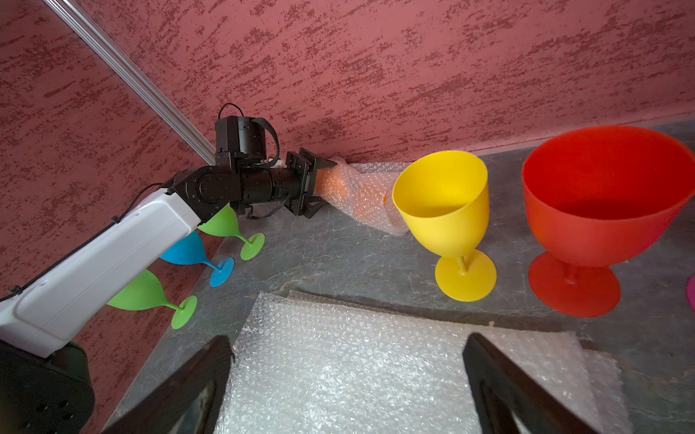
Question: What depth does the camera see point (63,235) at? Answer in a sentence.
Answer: The camera is separated from point (63,235) by 50.0cm.

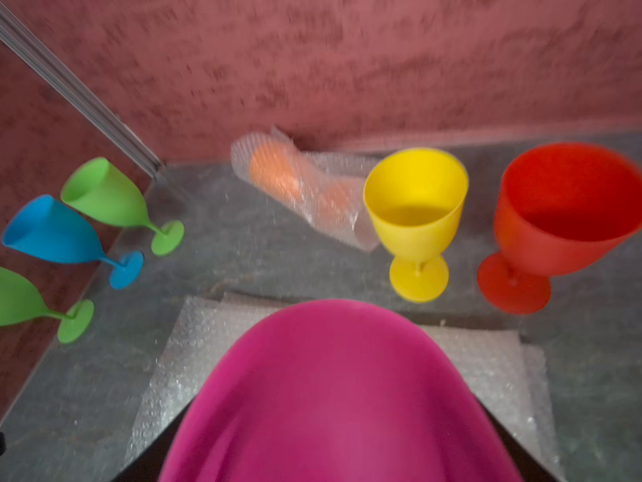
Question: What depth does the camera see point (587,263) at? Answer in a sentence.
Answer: The camera is separated from point (587,263) by 19.1cm.

